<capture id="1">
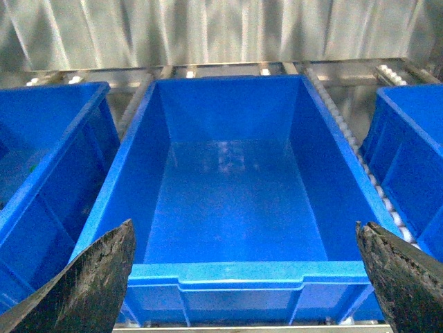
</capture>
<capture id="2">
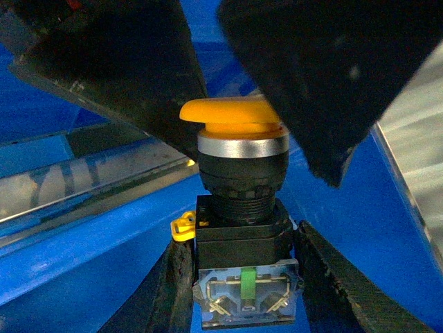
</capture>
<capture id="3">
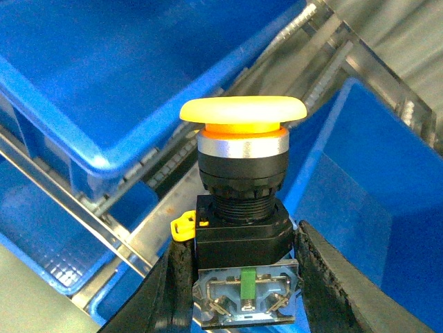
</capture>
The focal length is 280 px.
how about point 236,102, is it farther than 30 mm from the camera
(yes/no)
yes

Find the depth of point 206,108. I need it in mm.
approximately 76 mm

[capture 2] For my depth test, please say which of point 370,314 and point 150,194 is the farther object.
point 150,194

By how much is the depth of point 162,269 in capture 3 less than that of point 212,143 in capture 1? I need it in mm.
670 mm

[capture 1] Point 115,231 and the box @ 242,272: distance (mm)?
approximately 207 mm

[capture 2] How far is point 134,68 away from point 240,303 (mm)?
approximately 87 mm

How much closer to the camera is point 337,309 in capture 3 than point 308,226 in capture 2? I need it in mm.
24 mm

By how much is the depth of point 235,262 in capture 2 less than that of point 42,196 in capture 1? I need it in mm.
311 mm

